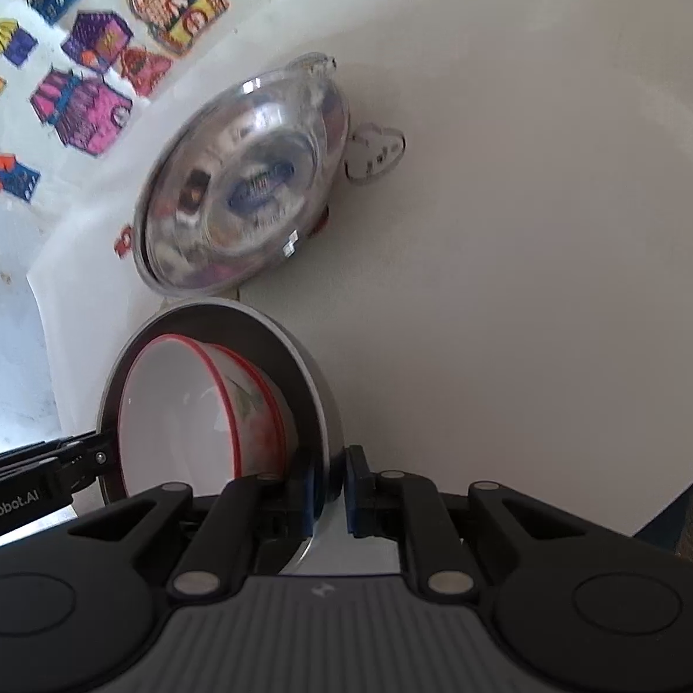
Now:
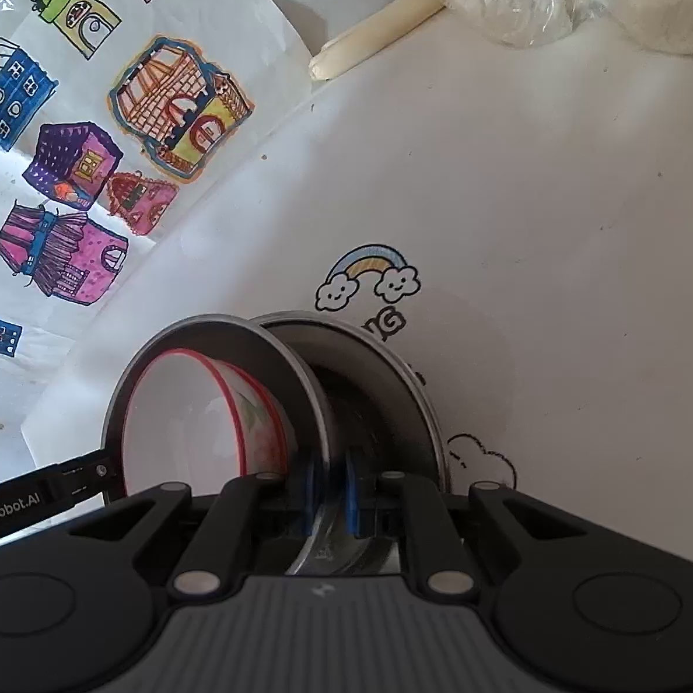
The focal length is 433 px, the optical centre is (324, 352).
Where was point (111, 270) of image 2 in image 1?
[116, 125]
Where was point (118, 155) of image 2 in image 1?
[130, 35]
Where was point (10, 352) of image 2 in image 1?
[27, 197]
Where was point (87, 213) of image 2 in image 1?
[104, 77]
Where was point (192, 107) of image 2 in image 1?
[184, 3]
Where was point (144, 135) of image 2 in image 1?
[150, 21]
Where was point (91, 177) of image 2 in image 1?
[110, 48]
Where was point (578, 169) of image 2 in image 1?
out of view
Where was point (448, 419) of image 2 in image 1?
[355, 122]
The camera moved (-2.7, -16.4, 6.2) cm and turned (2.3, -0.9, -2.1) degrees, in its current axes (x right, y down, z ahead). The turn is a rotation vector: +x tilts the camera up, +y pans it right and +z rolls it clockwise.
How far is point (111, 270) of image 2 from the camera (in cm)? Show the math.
Match in image 1: (116, 125)
Lens distortion: too large to triangulate
Depth ≈ 32.3 cm
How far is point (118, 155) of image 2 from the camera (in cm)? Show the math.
Match in image 1: (130, 35)
Lens distortion: too large to triangulate
Depth ≈ 25.6 cm
